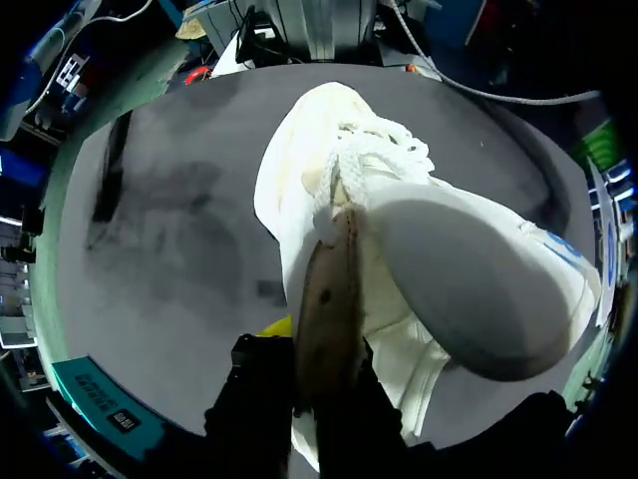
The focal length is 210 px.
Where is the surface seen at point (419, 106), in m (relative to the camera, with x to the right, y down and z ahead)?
(0.150, -0.185, 0.224)

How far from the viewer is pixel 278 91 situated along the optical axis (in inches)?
9.64

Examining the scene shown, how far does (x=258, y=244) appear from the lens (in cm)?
22.1

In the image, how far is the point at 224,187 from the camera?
9.15 inches

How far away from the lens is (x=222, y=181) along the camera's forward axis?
23.4cm

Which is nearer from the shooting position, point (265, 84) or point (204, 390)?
point (204, 390)

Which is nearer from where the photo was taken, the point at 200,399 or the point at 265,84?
the point at 200,399

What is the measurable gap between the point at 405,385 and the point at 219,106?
43.7cm

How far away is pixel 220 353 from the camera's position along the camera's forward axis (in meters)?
0.209

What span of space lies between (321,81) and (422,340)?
34.7 cm

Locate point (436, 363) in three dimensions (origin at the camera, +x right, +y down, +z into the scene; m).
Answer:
(0.136, 0.136, 0.171)

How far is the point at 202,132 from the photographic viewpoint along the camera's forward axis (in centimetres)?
24.8

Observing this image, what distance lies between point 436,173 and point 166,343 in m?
0.415

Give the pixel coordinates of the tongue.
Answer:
(329,289)

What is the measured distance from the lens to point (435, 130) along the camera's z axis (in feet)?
0.717

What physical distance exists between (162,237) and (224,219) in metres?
0.103

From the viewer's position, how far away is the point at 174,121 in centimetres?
26.0
